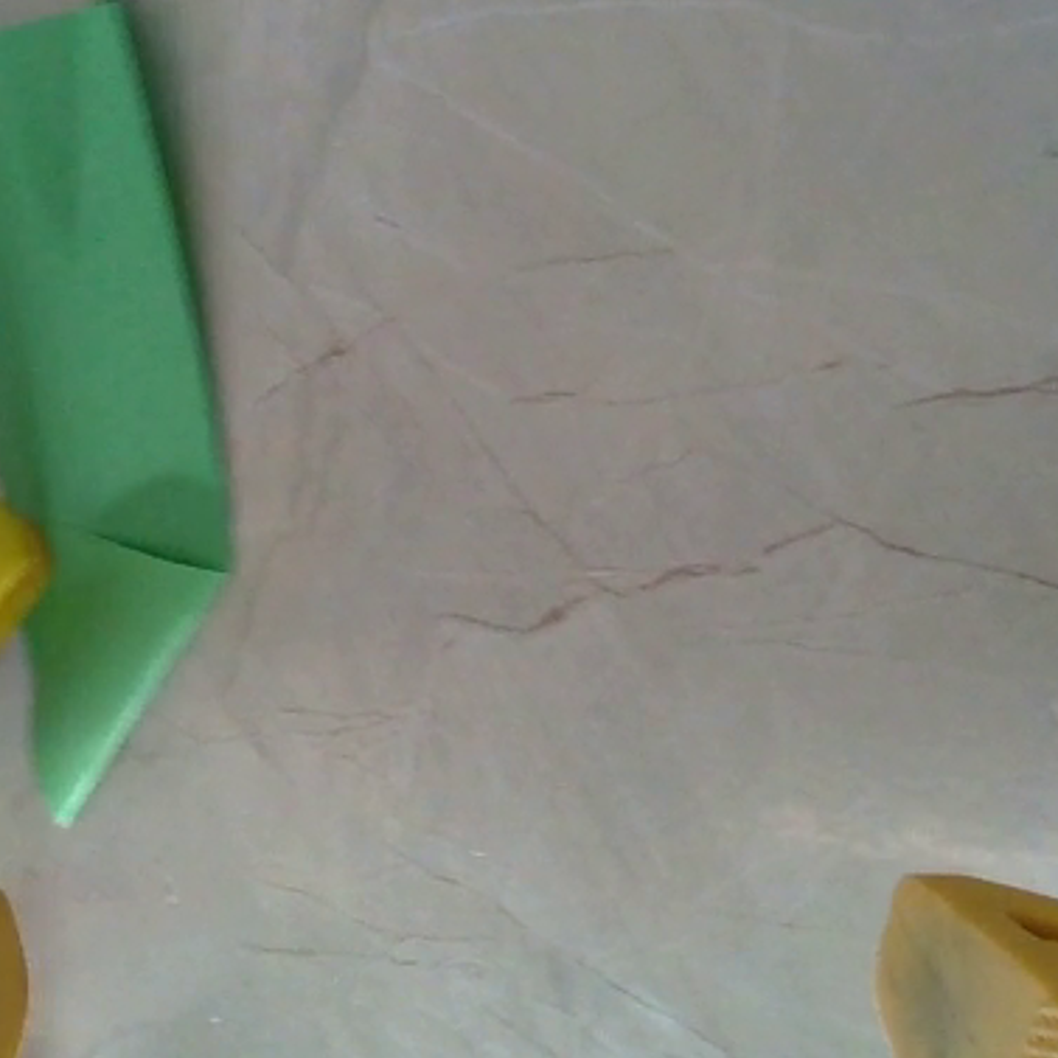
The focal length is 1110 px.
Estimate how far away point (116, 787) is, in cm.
27.7
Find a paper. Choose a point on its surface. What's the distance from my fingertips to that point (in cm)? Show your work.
Where the fingertips would meet: pixel (448, 944), depth ≈ 9.3 cm
Paper: pixel (35, 166), depth ≈ 21.8 cm
Forward = object depth - fingertip depth = 21.8 - 9.3 = 12.5 cm
Right of the fingertips ≈ -8.0 cm
Down from the fingertips ≈ -10.7 cm
Distance = √(forward² + right² + down²) = √(12.5² + (-8.0)² + (-10.7)²) = 18.3 cm
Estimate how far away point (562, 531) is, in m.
0.152
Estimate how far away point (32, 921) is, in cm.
35.1
